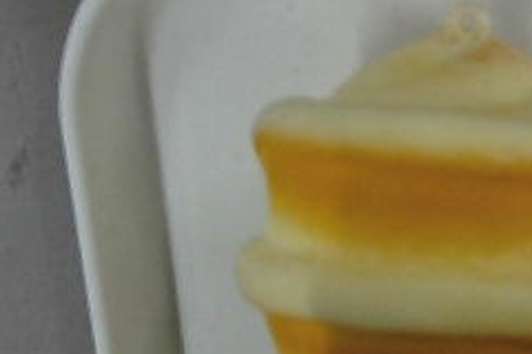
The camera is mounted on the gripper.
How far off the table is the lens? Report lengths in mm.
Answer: 158mm
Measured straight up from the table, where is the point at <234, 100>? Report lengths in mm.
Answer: 0mm
